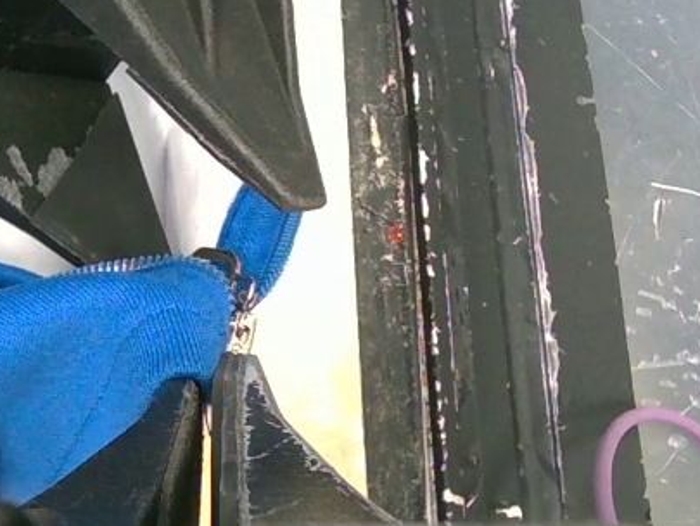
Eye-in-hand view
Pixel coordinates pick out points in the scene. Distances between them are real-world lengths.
point-to-point distance pixel [237, 381]–pixel [56, 121] ... 10.9 centimetres
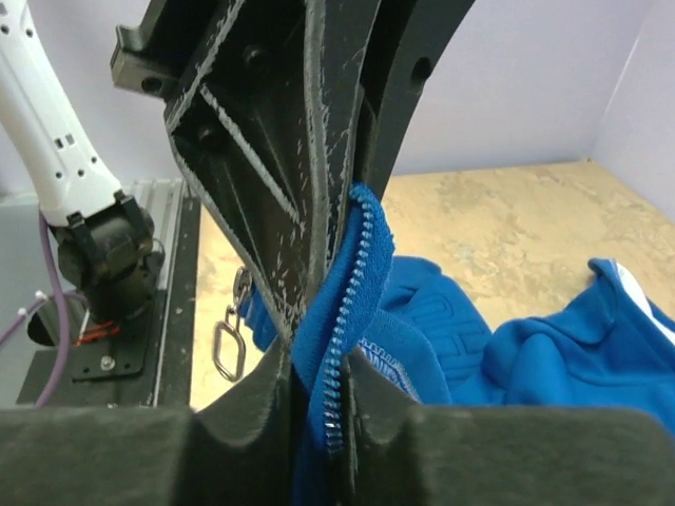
point-to-point distance pixel [227, 376]–pixel [62, 219] ... 21.6 centimetres
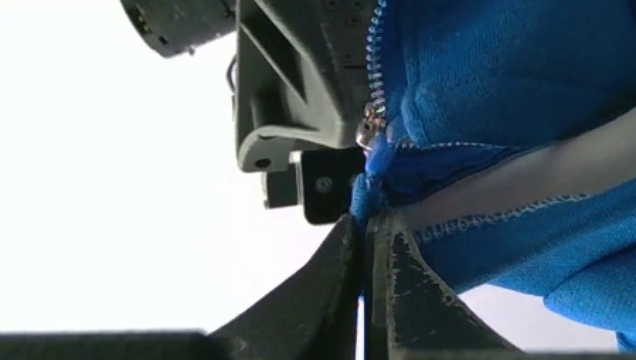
point-to-point distance pixel [177, 244]–pixel [470, 201] ... 82.1 centimetres
